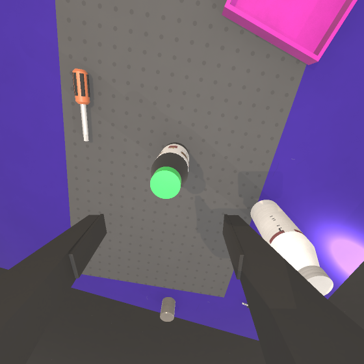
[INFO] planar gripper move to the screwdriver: 127 mm left, then 71 mm up.
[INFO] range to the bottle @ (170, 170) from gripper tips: 90 mm.
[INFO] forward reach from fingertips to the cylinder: 182 mm.
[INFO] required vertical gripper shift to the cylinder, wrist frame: 329 mm down.
